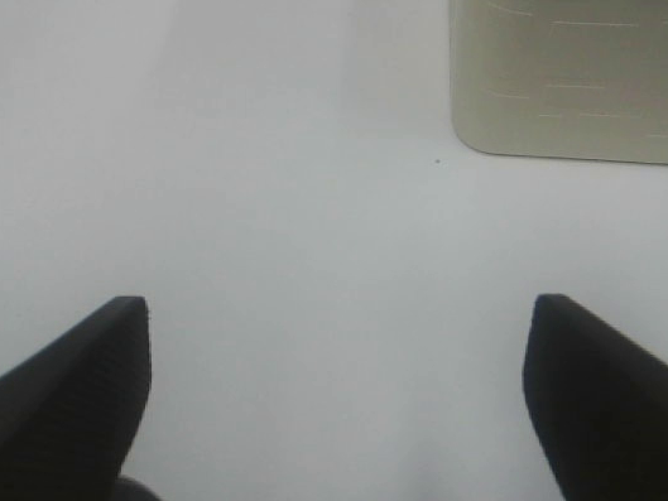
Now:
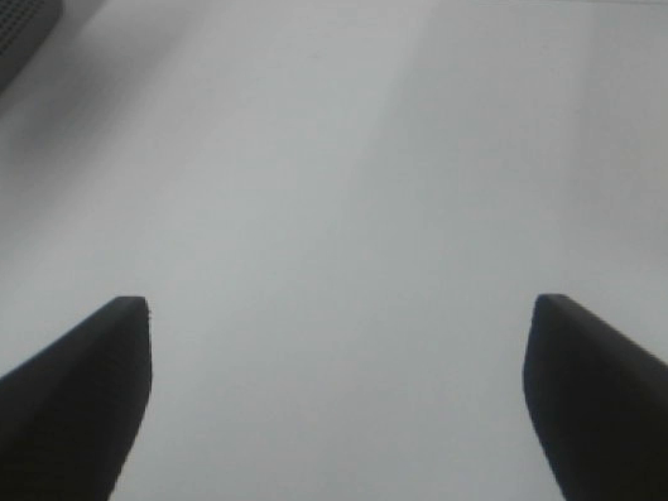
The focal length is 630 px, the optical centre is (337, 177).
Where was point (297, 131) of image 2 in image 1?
[41, 58]
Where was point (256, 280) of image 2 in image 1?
[11, 212]
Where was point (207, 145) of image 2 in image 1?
out of view
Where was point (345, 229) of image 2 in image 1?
[106, 146]
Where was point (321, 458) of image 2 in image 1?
hidden
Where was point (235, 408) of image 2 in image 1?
[0, 340]
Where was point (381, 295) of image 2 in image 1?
[151, 202]
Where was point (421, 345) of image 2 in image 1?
[195, 239]
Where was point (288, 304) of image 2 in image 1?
[50, 229]
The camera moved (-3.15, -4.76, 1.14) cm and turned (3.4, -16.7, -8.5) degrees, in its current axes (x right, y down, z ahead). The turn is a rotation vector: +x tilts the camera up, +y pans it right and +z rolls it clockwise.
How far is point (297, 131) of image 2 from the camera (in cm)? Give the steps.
Same point in image 1: (41, 58)
Lens distortion: small
Without the rotation = (41, 58) rotated by (-3.4, 16.7, 8.5) degrees = (260, 79)
Disparity in y = 79 - 131 = -52 px
Pixels from centre = 79 - 177 = -98 px
Depth = (focal length · move down - pixels from centre · move ahead) / disparity = (630 · (-4.76) - (-98) · 1.14) / (-52) = (-2998.8 - (-111.72)) / (-52) = -2887.08 / (-52) = 55.5 cm
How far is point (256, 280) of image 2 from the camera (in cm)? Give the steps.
Same point in image 1: (11, 212)
Lens distortion: small
Without the rotation = (11, 212) rotated by (-3.4, 16.7, 8.5) degrees = (213, 213)
Disparity in y = 213 - 280 = -67 px
Pixels from centre = 213 - 177 = 36 px
Depth = (focal length · move down - pixels from centre · move ahead) / disparity = (630 · (-4.76) - 36 · 1.14) / (-67) = (-2998.8 - 41.04) / (-67) = -3039.84 / (-67) = 45.4 cm
